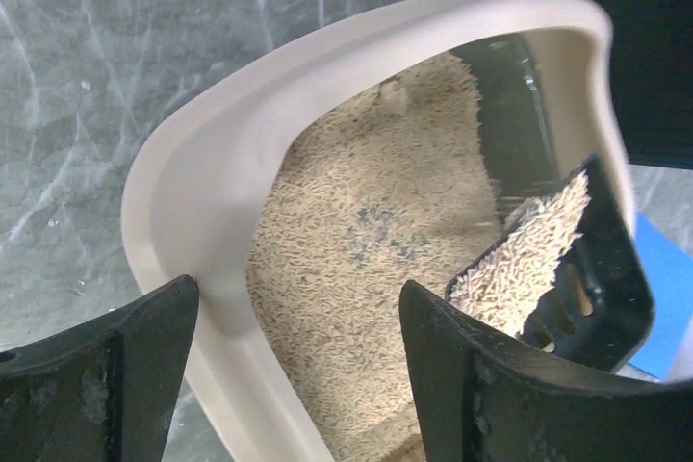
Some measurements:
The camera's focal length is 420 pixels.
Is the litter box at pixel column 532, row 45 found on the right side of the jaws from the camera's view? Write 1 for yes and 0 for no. 1
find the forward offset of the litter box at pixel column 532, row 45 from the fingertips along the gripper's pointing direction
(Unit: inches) 6.1
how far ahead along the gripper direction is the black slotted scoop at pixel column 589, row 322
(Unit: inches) 1.0
